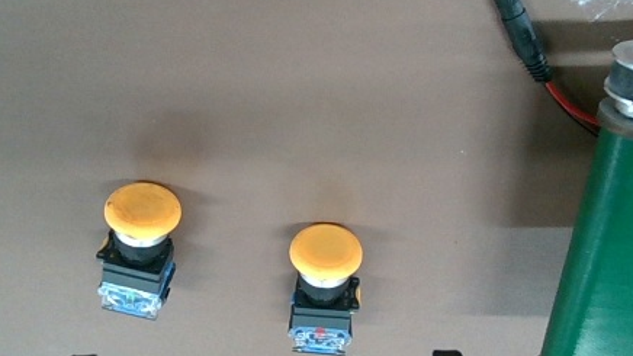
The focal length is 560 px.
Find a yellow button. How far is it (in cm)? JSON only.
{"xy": [324, 252], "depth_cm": 29.8}
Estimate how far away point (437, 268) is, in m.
0.330
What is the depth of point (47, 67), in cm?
27.4
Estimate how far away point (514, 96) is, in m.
0.266
